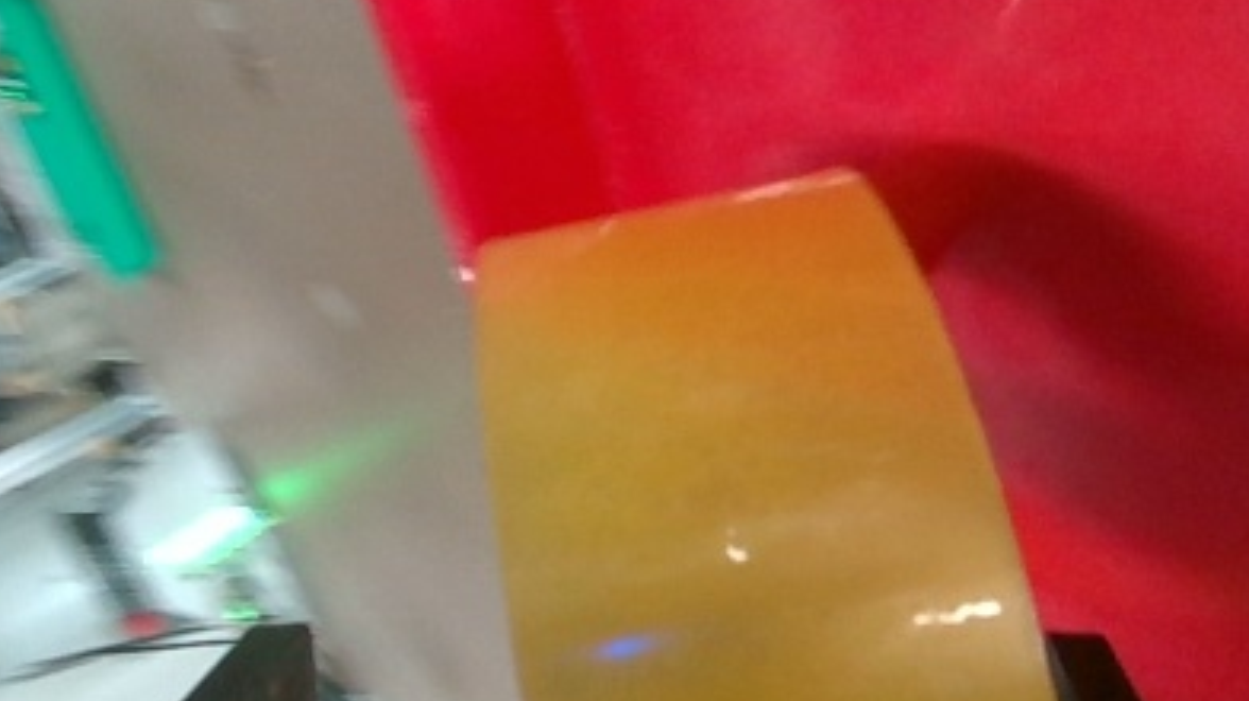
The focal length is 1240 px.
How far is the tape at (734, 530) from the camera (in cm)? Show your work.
Actual size ≈ 4.9 cm
Opposite edges: (518, 654), (1017, 549)
Size in the image = √((1017 - 518)² + (654 - 549)²) = 510 px
Distance = focal length · actual size / size in the image = 1240 · 4.9 / 510 = 11.9 cm
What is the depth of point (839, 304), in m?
0.13
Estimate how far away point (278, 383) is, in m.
0.71
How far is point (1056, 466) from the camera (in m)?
0.18
